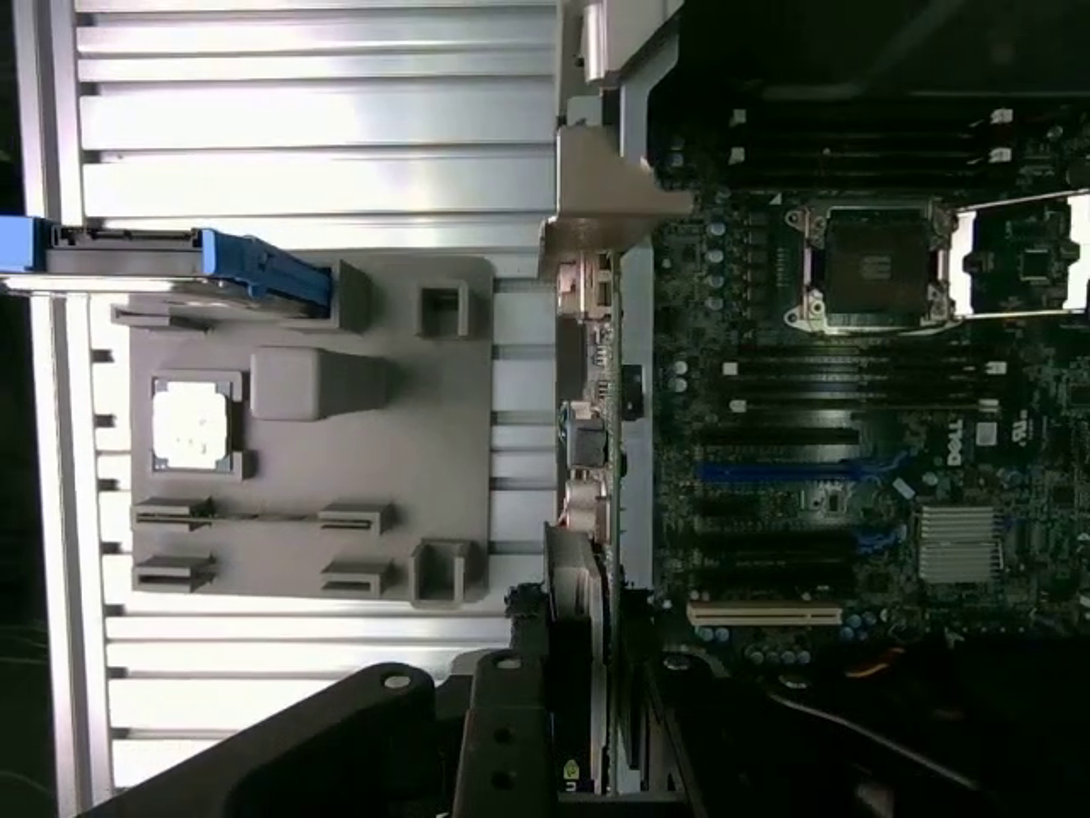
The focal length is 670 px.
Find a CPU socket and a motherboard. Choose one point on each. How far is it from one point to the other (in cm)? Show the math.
CPU socket: at (876, 256), depth: about 37.6 cm
Motherboard: at (872, 328), depth: about 37.9 cm
Difference in the image plane: about 4.0 cm
Depth difference = 37.9 - 37.6 = 0.3 cm
Straight-line distance = sqrt(difference in the image plane^2 + depth difference^2) = sqrt(4.0^2 + 0.3^2) = 4.0 cm
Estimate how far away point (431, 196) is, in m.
0.40
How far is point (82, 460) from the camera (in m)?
0.41
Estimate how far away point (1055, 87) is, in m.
0.35
